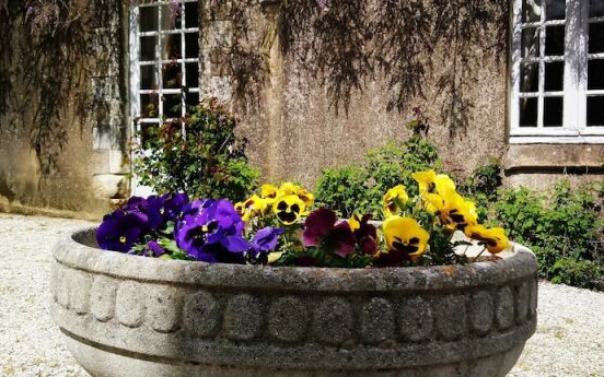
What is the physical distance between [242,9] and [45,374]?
508 centimetres

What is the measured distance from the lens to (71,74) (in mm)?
8897

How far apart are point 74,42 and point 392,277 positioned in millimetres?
8082

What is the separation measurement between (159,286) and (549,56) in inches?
221

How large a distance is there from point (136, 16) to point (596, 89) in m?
5.11

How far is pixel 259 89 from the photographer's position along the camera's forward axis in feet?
25.0

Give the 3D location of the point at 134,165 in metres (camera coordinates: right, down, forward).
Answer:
(-1.91, -0.26, 8.43)

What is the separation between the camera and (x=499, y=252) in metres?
2.06

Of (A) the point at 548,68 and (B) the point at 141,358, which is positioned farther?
(A) the point at 548,68

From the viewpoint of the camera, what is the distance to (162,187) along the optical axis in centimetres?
776

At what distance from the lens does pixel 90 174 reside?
8733 millimetres

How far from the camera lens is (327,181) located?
674 centimetres

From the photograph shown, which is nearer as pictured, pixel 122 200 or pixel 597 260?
pixel 597 260

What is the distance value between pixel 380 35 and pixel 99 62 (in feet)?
11.7

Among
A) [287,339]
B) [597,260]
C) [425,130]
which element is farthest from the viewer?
[425,130]

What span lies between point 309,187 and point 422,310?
5.70 meters

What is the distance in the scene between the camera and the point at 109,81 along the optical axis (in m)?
8.64

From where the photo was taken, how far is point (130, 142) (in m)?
8.39

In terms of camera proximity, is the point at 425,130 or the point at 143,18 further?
the point at 143,18

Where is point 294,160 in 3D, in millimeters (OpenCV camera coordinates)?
(-71, -282, 7348)

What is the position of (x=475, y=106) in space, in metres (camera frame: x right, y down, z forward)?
(1.52, -0.72, 6.52)

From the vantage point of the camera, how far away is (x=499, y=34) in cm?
642

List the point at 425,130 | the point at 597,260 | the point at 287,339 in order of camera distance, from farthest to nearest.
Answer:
the point at 425,130 > the point at 597,260 > the point at 287,339
